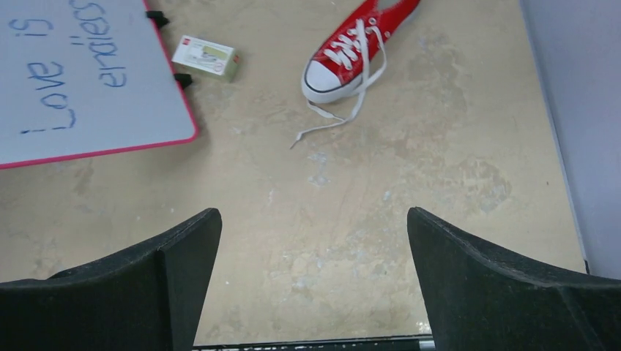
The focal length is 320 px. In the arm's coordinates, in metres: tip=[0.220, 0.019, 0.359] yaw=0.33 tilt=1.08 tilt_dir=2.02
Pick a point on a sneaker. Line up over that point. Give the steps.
Sneaker: pixel (337, 78)
Where the gripper would land: (364, 229)
Error right in the picture ≈ -0.033 m
Error up in the picture ≈ 0.229 m
Picture right, in the arm's axes = (cos(yaw), sin(yaw)) = (cos(0.33), sin(0.33)) = (0.946, 0.324)
Picture up, in the arm's axes = (-sin(yaw), cos(yaw)) = (-0.324, 0.946)
Move = error right × picture right + error up × picture up = -0.033 × (0.946, 0.324) + 0.229 × (-0.324, 0.946) = (-0.105, 0.206) m
New position = tip + move = (0.220, 0.019) + (-0.105, 0.206) = (0.115, 0.225) m
Distance to move = √((-0.105)² + 0.206²) = 0.231 m
Lined up already (within 0.02 m)? 0.231 ≥ 0.02, so no
